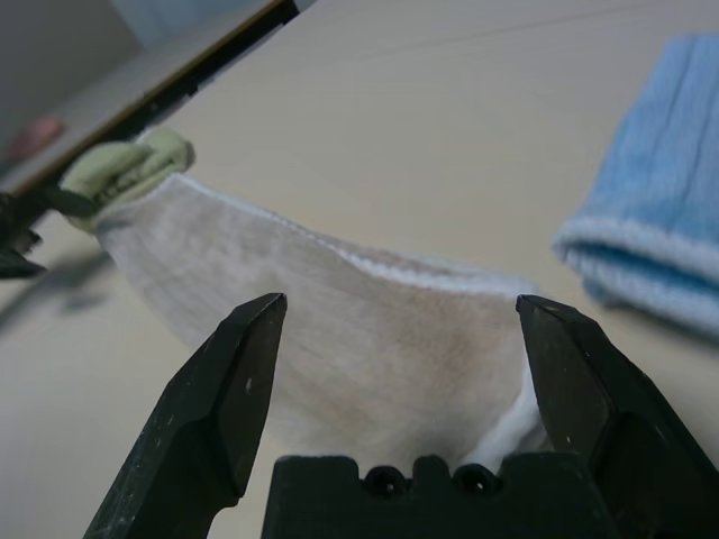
Tell me: the towel @ column 338, row 338 or the surface at column 521, row 94, which is nearer the camera?
=> The towel @ column 338, row 338.
the depth at the surface at column 108, row 376?
=> 31.1 centimetres.
Find which of the surface at column 282, row 361 and the surface at column 508, row 156 lies farther from the camera.
=> The surface at column 508, row 156.
Compute the depth of the surface at column 409, row 233 in camera coordinates.
=> 27.9 centimetres.
Does the surface at column 589, row 140 lie farther from the camera than the surface at column 553, row 459?
=> Yes.
